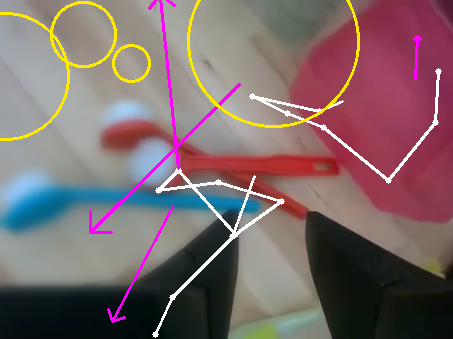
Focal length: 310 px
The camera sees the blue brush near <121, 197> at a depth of 258 mm.
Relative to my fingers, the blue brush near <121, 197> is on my left.
